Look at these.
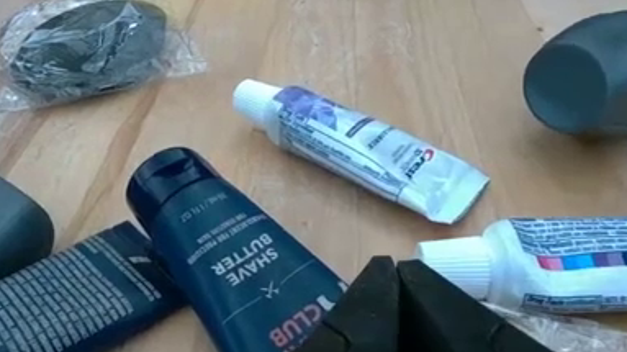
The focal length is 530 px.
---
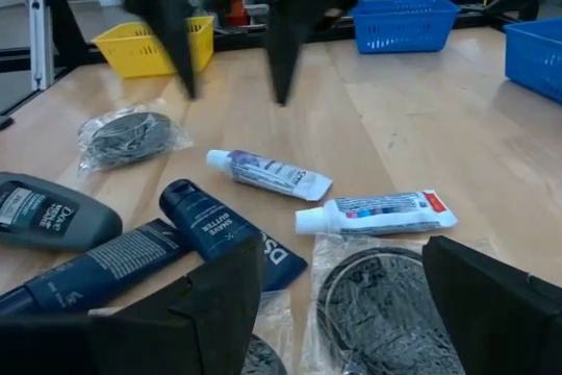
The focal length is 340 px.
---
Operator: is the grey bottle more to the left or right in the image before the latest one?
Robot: right
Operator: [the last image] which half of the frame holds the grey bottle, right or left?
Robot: left
